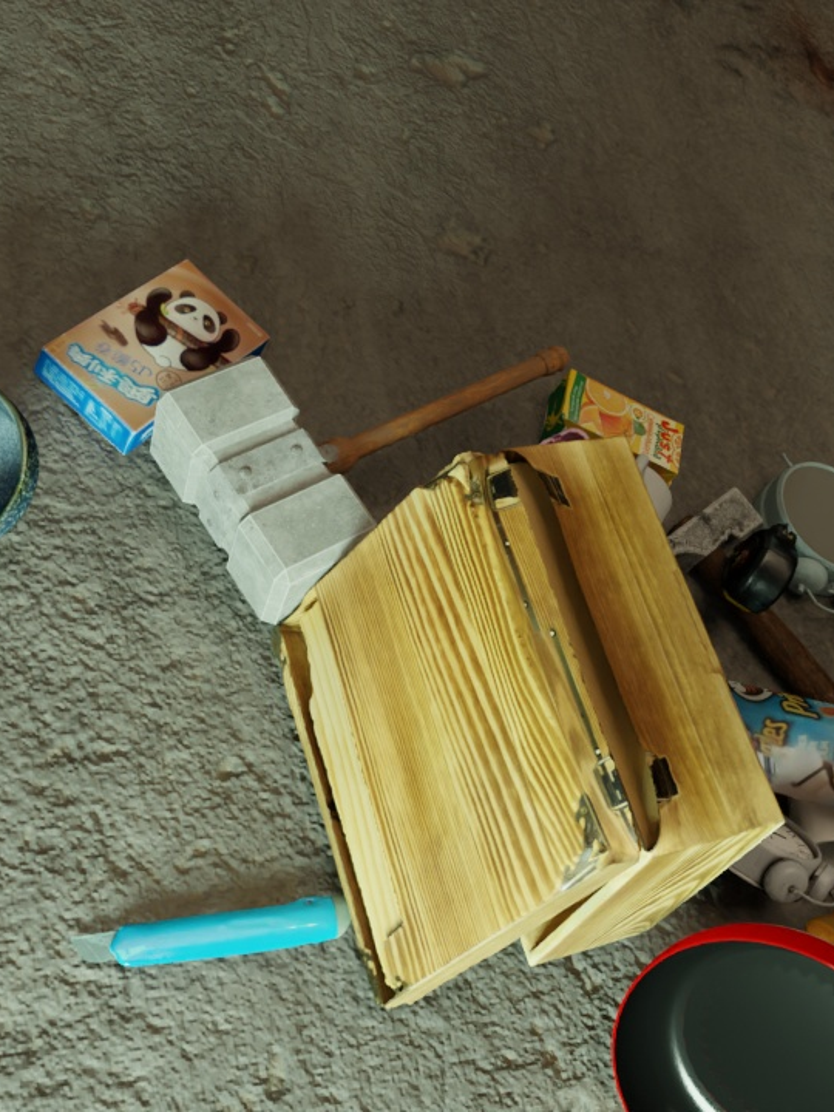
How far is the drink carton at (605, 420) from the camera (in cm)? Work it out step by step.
Edge pixels: (547, 401), (682, 449)
Actual size parallel to the image plane ~ 12.4 cm
Apparent size = sqrt((682 - 547)**2 + (449 - 401)**2) = 143 px
Focal length ~ 1420 px
Distance = focal length * actual size / apparent size = 1420 * 12.4 / 143 = 123.1 cm
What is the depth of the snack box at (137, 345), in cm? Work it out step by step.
Edge pixels: (72, 409), (223, 293)
Actual size parallel to the image plane ~ 13.9 cm
Apparent size = sqrt((223 - 72)**2 + (409 - 293)**2) = 190 px
Distance = focal length * actual size / apparent size = 1420 * 13.9 / 190 = 103.9 cm
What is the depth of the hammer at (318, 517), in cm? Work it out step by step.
Edge pixels: (256, 618), (559, 349)
Actual size parallel to the image plane ~ 29.7 cm
Apparent size = sqrt((559 - 256)**2 + (618 - 349)**2) = 405 px
Distance = focal length * actual size / apparent size = 1420 * 29.7 / 405 = 104.1 cm
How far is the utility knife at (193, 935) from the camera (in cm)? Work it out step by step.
Edge pixels: (79, 956), (348, 915)
Actual size parallel to the image plane ~ 16.4 cm
Apparent size = sqrt((348 - 79)**2 + (956 - 915)**2) = 272 px
Distance = focal length * actual size / apparent size = 1420 * 16.4 / 272 = 85.6 cm
